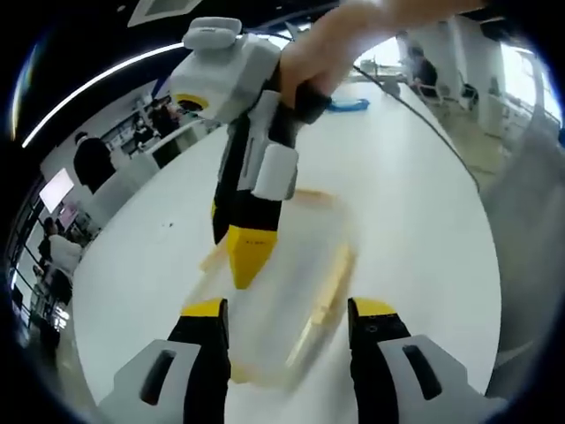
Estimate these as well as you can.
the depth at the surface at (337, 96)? 896 millimeters
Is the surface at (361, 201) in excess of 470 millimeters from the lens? no
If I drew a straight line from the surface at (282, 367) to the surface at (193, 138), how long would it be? 2894 millimeters
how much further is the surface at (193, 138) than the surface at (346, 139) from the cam 1918 millimeters
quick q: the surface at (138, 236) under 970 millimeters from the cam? yes
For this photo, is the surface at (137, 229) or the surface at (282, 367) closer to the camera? the surface at (282, 367)
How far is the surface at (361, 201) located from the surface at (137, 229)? 590 millimeters
